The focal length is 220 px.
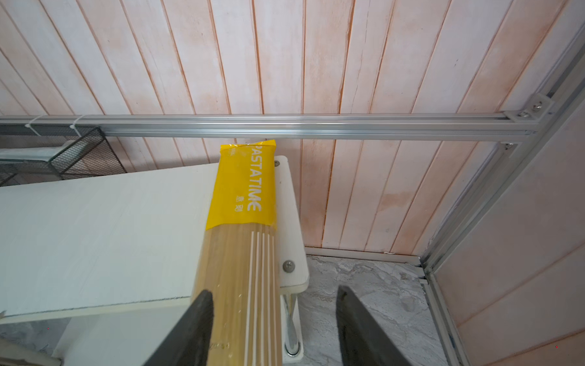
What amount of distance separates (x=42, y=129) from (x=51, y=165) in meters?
0.17

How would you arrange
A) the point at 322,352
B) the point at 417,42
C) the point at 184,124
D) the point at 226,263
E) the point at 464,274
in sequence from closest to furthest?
the point at 226,263
the point at 417,42
the point at 184,124
the point at 322,352
the point at 464,274

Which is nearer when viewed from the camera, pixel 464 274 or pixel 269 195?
pixel 269 195

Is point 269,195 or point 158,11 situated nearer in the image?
point 269,195

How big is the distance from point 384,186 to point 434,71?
0.23 m

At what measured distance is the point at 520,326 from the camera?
15.97 inches

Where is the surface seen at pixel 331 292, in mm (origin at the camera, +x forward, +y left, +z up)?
(552, -92, -251)

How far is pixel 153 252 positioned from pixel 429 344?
0.56 metres

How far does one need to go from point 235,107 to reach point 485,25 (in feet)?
1.26

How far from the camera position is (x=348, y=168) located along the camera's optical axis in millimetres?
478

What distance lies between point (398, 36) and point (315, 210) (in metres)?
0.37

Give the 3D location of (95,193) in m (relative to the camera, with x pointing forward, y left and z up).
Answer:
(0.303, 0.302, -0.015)

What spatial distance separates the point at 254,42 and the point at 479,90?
1.177ft

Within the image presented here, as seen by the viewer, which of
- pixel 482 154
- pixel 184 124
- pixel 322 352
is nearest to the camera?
pixel 184 124

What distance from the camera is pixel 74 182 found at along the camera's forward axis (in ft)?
1.05

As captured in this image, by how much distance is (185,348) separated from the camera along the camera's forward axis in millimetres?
61

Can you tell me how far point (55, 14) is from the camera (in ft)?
1.03

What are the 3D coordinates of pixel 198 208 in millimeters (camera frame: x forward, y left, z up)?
(281, 128, -32)

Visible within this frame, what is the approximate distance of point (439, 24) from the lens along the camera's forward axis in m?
0.31

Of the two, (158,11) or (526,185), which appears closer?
(158,11)

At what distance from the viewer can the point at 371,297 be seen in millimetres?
546

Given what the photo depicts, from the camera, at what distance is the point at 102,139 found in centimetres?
39.5

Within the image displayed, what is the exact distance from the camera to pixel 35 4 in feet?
1.00
